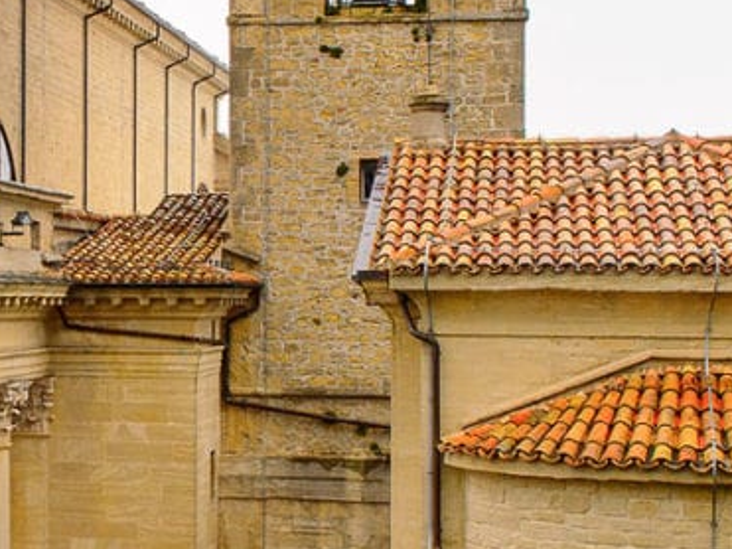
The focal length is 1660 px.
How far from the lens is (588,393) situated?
15344 millimetres

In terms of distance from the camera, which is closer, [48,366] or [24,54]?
[48,366]

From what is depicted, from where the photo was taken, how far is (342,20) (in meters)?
21.8

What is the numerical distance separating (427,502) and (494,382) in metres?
1.34

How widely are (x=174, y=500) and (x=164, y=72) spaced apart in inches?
616

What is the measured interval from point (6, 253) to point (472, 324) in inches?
232

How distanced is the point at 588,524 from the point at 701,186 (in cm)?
376

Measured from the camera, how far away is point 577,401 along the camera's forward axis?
50.0ft

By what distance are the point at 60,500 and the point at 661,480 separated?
8960mm

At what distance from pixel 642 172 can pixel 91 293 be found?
277 inches

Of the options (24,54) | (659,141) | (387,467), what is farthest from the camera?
(24,54)

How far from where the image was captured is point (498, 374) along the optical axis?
15.8 metres

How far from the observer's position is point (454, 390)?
52.3ft

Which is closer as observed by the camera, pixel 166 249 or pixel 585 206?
pixel 585 206

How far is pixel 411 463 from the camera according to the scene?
16568 millimetres

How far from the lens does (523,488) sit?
49.0 feet

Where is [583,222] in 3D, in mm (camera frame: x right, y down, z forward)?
(1965, -485, 16008)

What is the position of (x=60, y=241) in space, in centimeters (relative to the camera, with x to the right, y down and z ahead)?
(-400, -43, 2156)

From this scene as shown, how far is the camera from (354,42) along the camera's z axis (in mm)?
21805

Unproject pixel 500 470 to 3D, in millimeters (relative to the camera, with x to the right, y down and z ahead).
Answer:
(1136, 1712, 14909)

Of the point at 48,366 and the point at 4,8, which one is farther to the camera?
the point at 4,8

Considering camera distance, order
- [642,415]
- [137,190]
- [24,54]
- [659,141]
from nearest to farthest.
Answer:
[642,415] → [659,141] → [24,54] → [137,190]

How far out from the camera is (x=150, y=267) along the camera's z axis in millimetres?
20830
